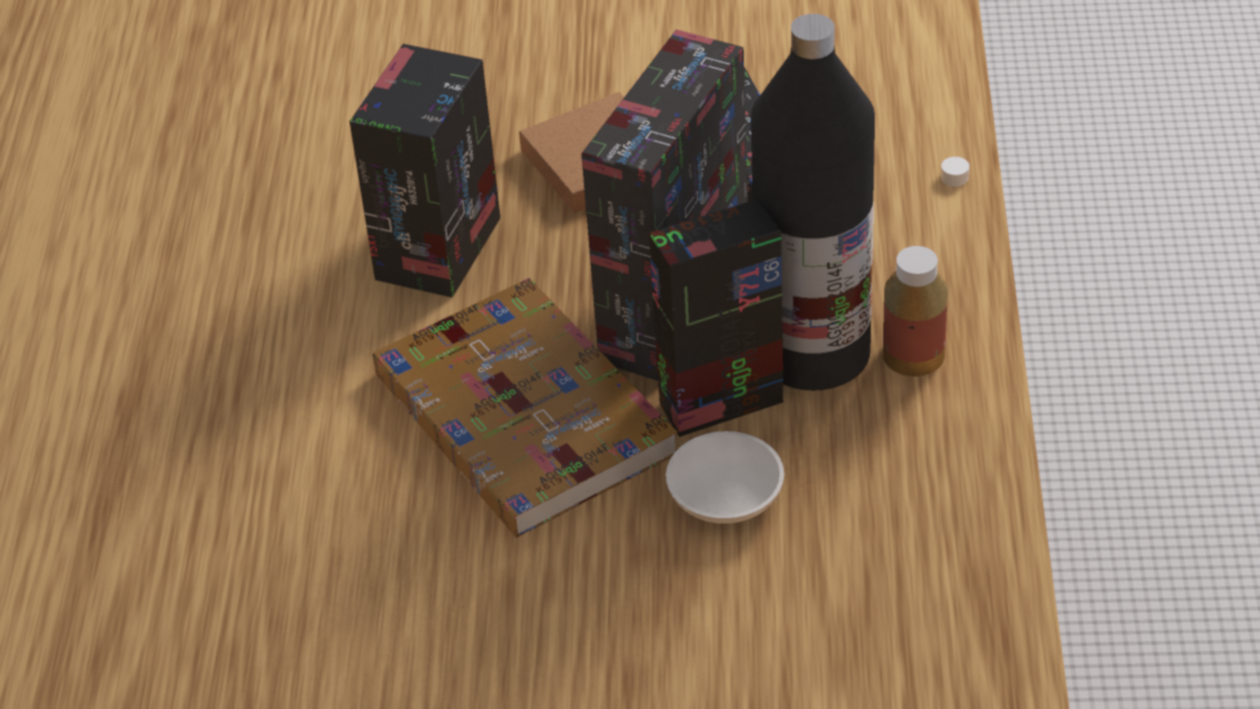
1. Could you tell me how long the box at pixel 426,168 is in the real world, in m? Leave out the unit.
0.2
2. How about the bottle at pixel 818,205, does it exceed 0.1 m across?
no
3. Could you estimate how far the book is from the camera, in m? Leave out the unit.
2.0
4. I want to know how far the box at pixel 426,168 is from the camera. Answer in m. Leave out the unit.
2.0
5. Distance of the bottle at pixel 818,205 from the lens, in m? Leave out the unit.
1.9
